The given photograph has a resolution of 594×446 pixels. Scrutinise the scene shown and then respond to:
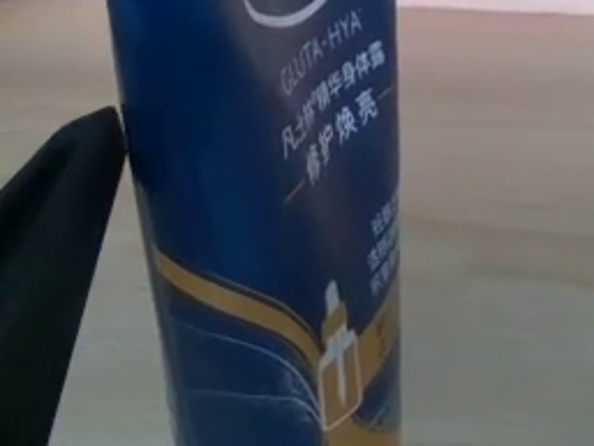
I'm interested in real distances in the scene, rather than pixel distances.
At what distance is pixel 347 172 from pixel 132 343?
16.0cm

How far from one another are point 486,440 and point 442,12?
0.309 metres

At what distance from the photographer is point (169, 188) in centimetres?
10.9

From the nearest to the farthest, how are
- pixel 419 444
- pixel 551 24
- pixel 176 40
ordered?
pixel 176 40
pixel 419 444
pixel 551 24

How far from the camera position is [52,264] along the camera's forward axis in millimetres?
94

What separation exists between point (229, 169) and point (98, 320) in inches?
6.70

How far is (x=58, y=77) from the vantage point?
1.310 ft

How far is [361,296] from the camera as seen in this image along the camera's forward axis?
0.120 meters

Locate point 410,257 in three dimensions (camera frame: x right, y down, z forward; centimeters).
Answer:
(4.3, 1.3, 28.0)

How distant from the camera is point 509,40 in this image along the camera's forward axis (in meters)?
0.426

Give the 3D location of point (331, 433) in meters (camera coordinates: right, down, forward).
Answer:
(0.006, 0.034, 0.127)

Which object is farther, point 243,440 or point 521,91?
point 521,91

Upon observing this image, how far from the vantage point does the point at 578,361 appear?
240mm

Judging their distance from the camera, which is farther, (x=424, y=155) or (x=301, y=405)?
(x=424, y=155)

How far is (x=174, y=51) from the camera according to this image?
98 mm

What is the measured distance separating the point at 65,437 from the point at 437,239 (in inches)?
5.71

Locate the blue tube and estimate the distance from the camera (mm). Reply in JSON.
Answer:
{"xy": [285, 139], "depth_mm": 104}

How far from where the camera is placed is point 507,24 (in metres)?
0.444
